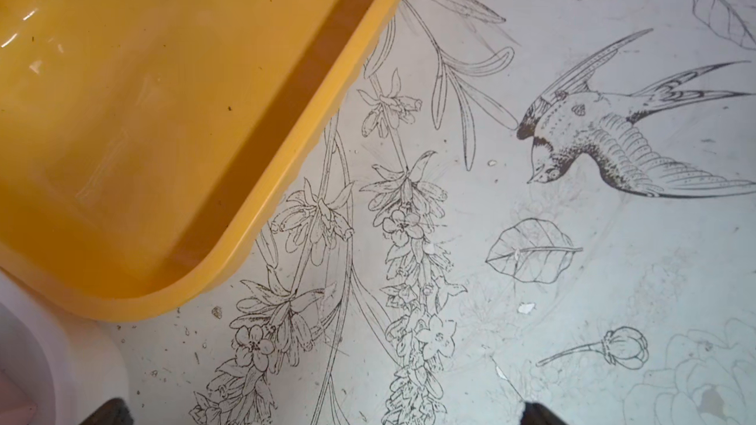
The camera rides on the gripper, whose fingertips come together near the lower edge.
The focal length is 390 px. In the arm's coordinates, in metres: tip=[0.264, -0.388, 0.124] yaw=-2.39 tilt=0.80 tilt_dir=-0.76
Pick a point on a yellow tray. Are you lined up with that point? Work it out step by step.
Yellow tray: pixel (89, 85)
Going straight down, the gripper lands at: (339, 381)
Error right in the image ≈ -0.153 m
Error up in the image ≈ 0.161 m
Image right, in the arm's axes = (cos(yaw), sin(yaw)) = (cos(-2.39), sin(-2.39)) = (-0.731, -0.683)
Image up, in the arm's axes = (-sin(yaw), cos(yaw)) = (0.683, -0.731)
Move = error right × image right + error up × image up = -0.153 × (-0.731, -0.683) + 0.161 × (0.683, -0.731) = (0.222, -0.013) m
New position = tip + move = (0.264, -0.388) + (0.222, -0.013) = (0.486, -0.401) m
Distance to move = √(0.222² + (-0.013)²) = 0.222 m
Lined up (within 0.02 m)? 0.222 ≥ 0.02, so no
